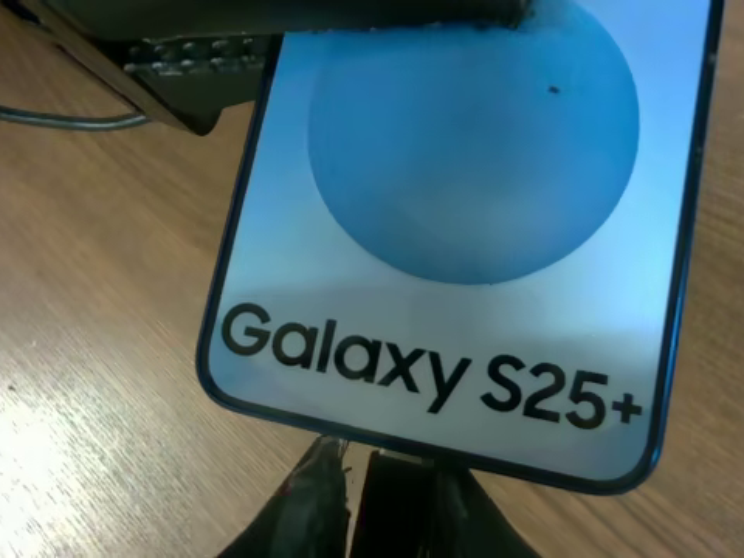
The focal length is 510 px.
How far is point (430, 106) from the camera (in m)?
0.084
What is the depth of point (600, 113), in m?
0.081
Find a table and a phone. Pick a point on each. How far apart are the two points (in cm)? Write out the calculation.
Table: at (34, 358), depth ≈ 33.3 cm
Phone: at (453, 233), depth ≈ 8.1 cm
Gap in the image plane ≈ 25.3 cm
Depth gap = 33.3 - 8.1 = 25.2 cm
Straight-line distance = sqrt(gap in the image plane^2 + depth gap^2) = sqrt(25.3^2 + 25.2^2) = 35.7 cm
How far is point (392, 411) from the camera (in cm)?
7.9
